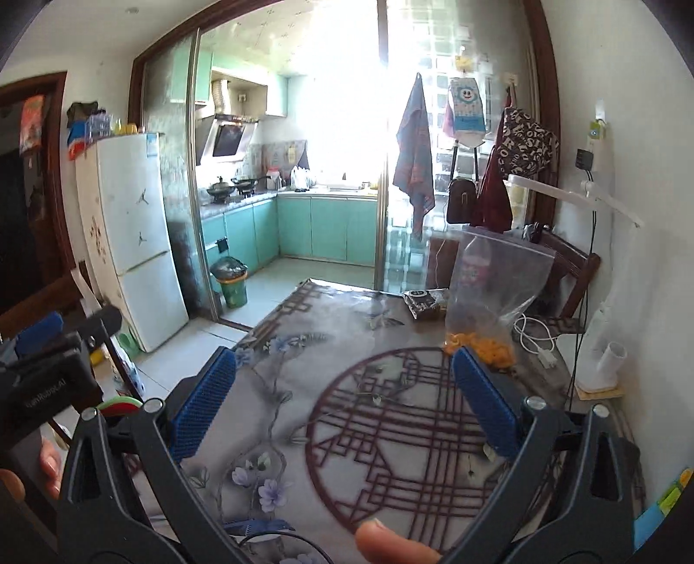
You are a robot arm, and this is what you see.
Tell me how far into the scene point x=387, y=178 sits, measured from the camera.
Approx. 112.8 centimeters
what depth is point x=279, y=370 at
Approx. 48.1 centimeters
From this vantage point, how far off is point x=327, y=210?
Approx. 276.4 centimeters
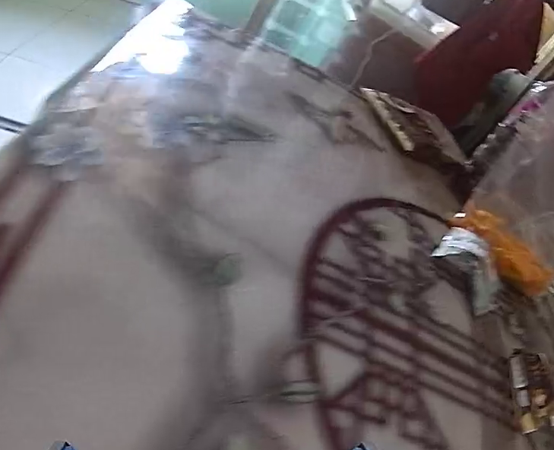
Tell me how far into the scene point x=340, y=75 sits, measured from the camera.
Approx. 118.3 centimeters
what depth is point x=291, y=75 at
Approx. 59.8 centimeters
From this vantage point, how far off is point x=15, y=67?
Approx. 154.2 centimeters
